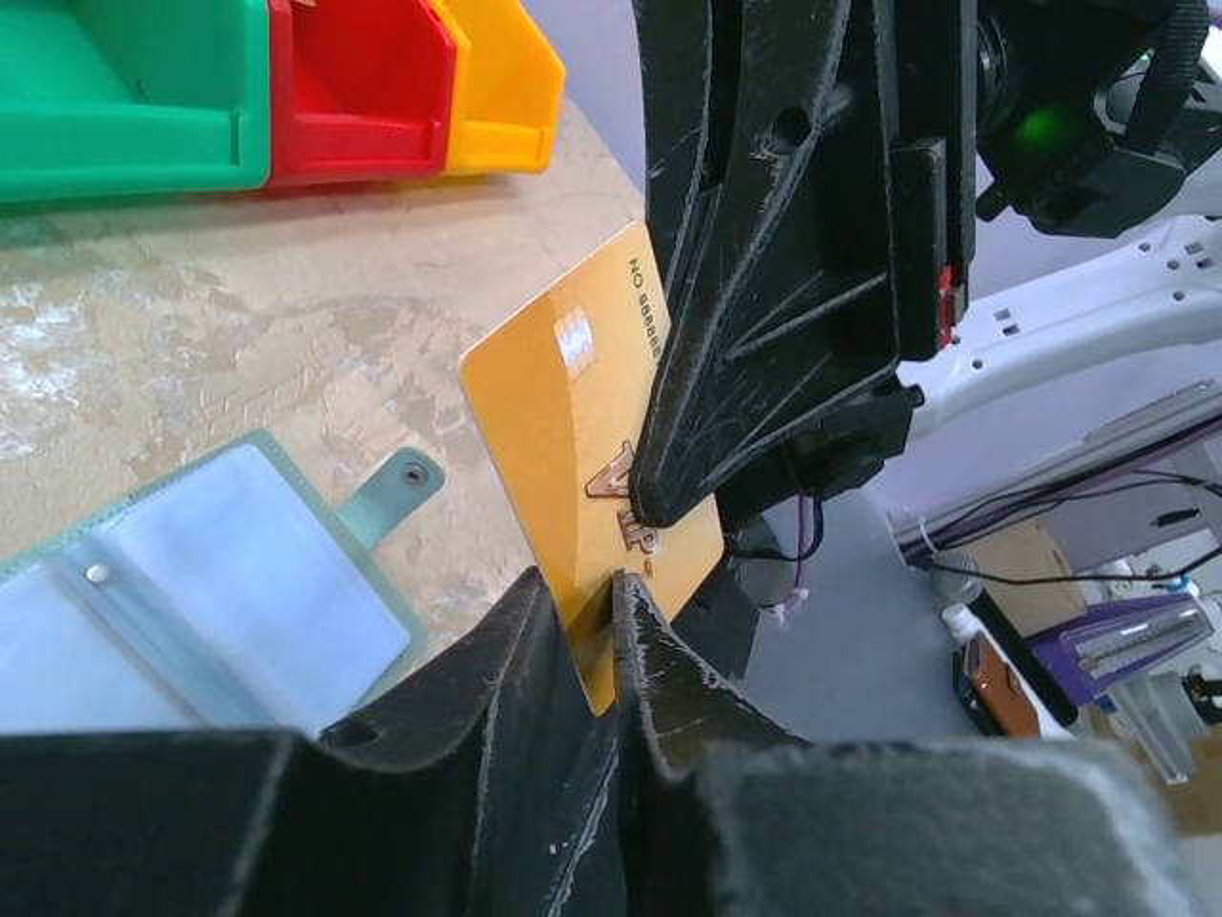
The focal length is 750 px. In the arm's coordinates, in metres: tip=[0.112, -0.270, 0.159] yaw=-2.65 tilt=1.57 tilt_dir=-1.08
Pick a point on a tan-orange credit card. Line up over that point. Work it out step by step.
Tan-orange credit card: at (558, 381)
Where the gripper would land: (582, 587)
Gap right in the image ~ -0.033 m
Gap up in the image ~ 0.013 m
Image right, in the arm's axes = (cos(yaw), sin(yaw)) = (cos(-2.65), sin(-2.65)) = (-0.882, -0.472)
Image up, in the arm's axes = (-sin(yaw), cos(yaw)) = (0.472, -0.882)
Move = gap right * image right + gap up * image up = -0.033 * (-0.882, -0.472) + 0.013 * (0.472, -0.882) = (0.035, 0.004) m
Target = tip + move = (0.112, -0.270) + (0.035, 0.004) = (0.147, -0.266) m
Length of the move = sqrt(0.035**2 + 0.004**2) = 0.035 m
Lined up before moving (within 0.02 m)? 0.035 >= 0.02, so no
